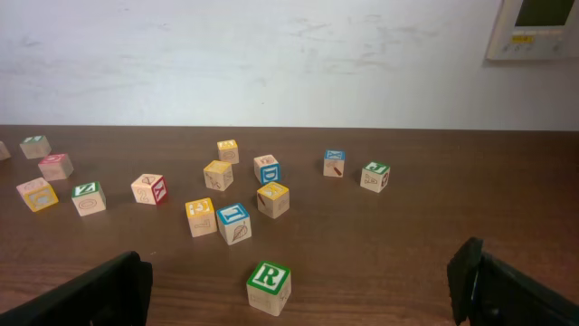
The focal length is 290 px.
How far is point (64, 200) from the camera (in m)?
0.413
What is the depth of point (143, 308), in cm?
9.0
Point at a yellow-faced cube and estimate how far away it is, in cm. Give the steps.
Pixel: (34, 190)
Edge pixels: (32, 180), (43, 207)
Size in the image = √((43 - 32)² + (207 - 180)²) = 29 px
Physical size ≈ 3.9 cm
Distance = focal length × physical size / size in the image = 290 × 3.9 / 29 = 39.0 cm
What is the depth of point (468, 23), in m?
0.515
